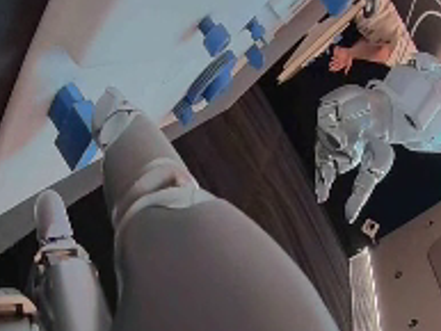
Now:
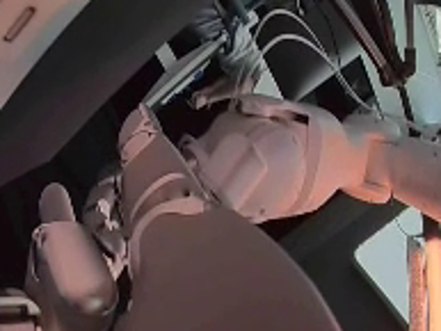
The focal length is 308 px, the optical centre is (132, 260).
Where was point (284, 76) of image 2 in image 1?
[425, 44]
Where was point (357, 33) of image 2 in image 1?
out of view
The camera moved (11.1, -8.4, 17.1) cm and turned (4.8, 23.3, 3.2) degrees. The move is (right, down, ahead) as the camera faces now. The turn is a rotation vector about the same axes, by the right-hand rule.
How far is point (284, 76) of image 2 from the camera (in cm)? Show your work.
Same point in image 1: (425, 44)
Lens distortion: too large to triangulate
Depth ≈ 117.6 cm
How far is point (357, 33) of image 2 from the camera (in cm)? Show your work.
Same point in image 1: out of view, so can't triangulate
Depth ≈ 45.6 cm
